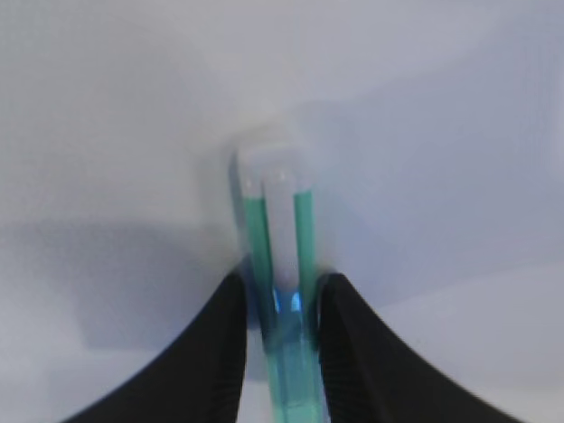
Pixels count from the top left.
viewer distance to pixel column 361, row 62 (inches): 4
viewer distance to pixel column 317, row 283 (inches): 5
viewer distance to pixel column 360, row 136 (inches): 4
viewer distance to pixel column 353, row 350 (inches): 3
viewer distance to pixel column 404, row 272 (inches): 5
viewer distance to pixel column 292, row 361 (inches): 5
